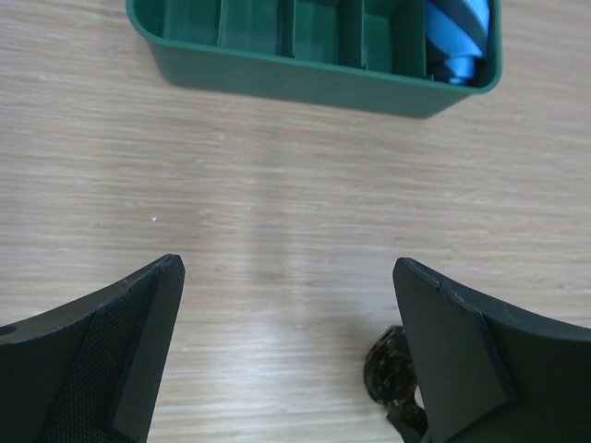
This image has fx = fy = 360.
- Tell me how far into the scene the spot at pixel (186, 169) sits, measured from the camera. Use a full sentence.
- The distance between the lens and the spot at pixel (186, 169) is 33.1 centimetres.
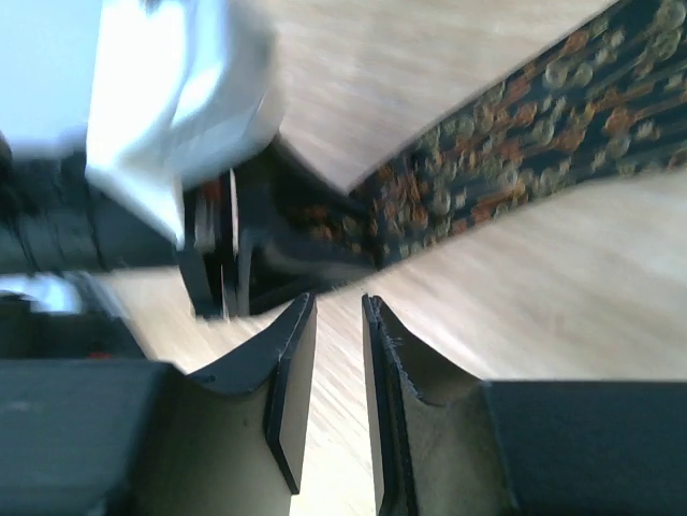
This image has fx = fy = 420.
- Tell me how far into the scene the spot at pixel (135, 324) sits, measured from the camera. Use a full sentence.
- The distance between the lens and the spot at pixel (135, 324) is 46.9 centimetres.
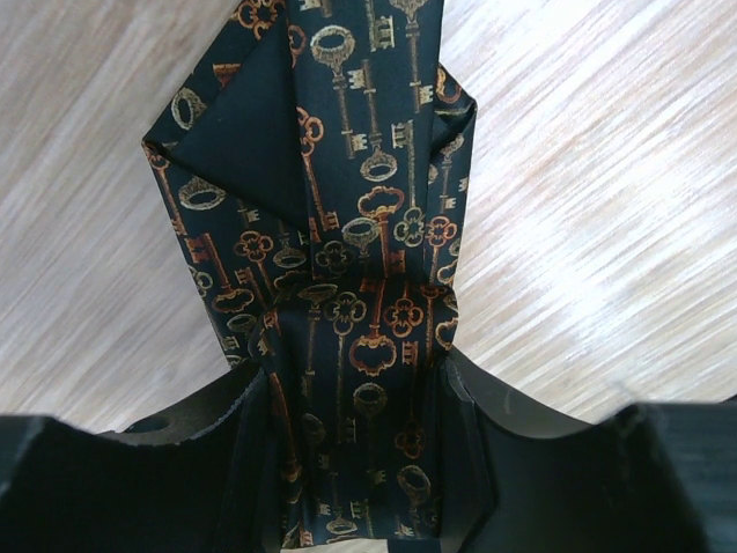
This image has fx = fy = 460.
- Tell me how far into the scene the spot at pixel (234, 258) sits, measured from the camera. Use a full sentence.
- The distance between the lens and the spot at pixel (234, 258) is 12.0 centimetres.
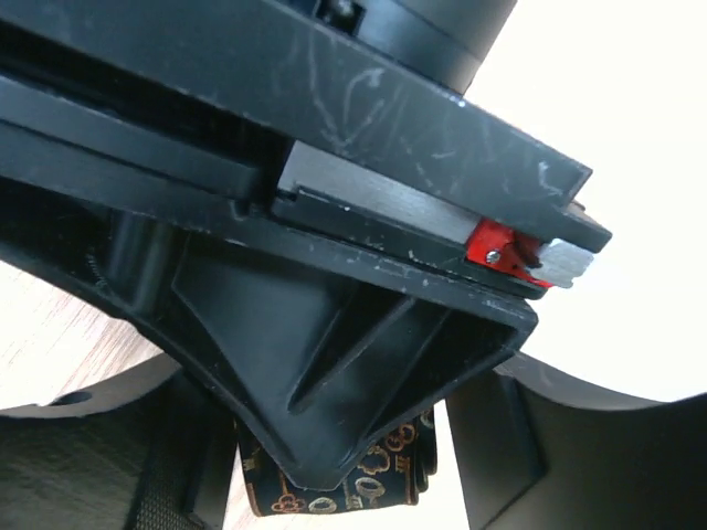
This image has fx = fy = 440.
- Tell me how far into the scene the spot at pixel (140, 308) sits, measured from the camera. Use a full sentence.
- The distance between the lens and the spot at pixel (140, 308) is 6.4 centimetres.
